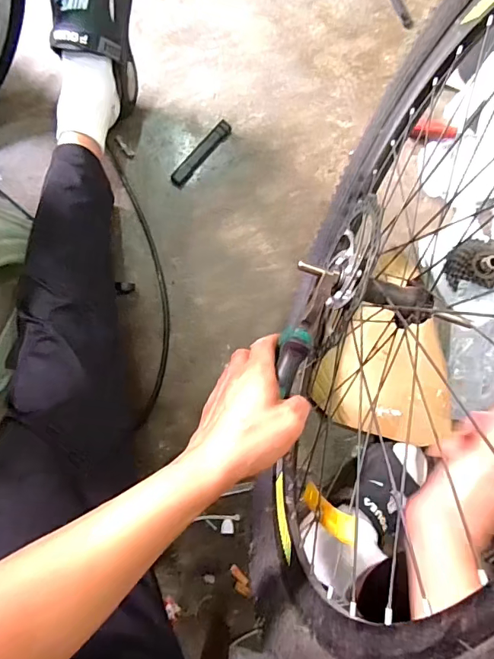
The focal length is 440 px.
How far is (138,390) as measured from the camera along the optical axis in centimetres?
71.5

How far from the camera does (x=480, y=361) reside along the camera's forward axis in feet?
2.47

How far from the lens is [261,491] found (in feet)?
1.83

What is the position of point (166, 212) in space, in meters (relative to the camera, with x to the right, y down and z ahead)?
(-0.137, -0.198, 0.751)

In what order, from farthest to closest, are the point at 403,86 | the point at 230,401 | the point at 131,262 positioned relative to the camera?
the point at 131,262 > the point at 403,86 > the point at 230,401

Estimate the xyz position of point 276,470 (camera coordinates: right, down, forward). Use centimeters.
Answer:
(3.8, 18.0, 56.3)

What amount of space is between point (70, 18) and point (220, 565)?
0.84m

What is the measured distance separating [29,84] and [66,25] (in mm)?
179

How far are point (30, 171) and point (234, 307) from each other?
0.42 meters

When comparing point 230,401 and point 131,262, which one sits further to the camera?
point 131,262

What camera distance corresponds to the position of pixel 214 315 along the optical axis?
74.1cm

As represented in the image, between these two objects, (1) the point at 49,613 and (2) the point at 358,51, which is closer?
(1) the point at 49,613

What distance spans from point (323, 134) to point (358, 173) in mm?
199

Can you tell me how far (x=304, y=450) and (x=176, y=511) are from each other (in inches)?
17.66

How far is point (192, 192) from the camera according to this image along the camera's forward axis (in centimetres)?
75.7

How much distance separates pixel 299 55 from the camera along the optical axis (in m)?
0.79

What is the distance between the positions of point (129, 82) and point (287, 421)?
0.64 metres

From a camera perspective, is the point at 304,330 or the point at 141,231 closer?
the point at 304,330

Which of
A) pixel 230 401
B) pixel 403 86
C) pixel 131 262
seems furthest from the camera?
pixel 131 262

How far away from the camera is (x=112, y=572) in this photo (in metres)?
0.30

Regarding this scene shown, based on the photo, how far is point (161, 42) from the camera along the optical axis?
0.78 meters

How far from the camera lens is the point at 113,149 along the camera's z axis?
2.458 feet

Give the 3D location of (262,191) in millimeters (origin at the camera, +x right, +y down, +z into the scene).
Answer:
(28, -241, 769)
